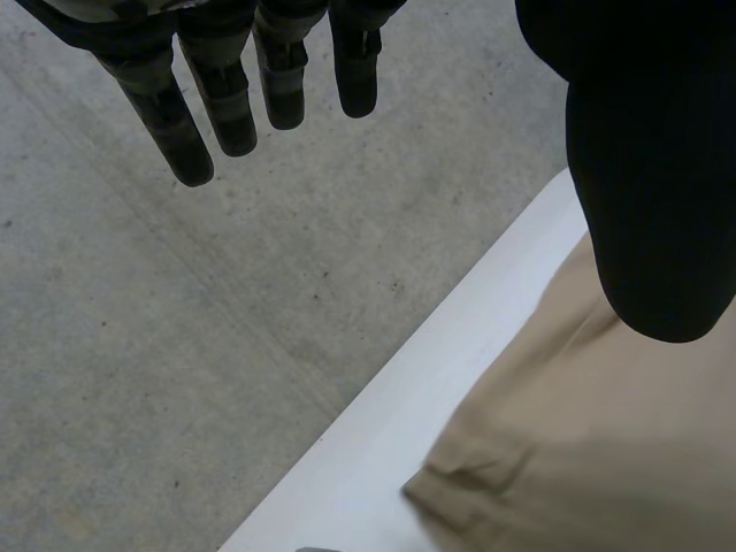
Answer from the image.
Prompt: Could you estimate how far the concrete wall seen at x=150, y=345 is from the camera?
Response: 60.1 centimeters.

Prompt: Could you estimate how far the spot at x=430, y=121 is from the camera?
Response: 82.7 centimeters.

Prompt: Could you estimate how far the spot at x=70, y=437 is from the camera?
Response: 55.2 centimeters.

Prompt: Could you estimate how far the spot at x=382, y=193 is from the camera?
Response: 76.4 centimeters.

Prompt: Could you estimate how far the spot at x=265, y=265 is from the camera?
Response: 67.4 centimeters.

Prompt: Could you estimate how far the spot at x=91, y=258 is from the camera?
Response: 59.4 centimeters.

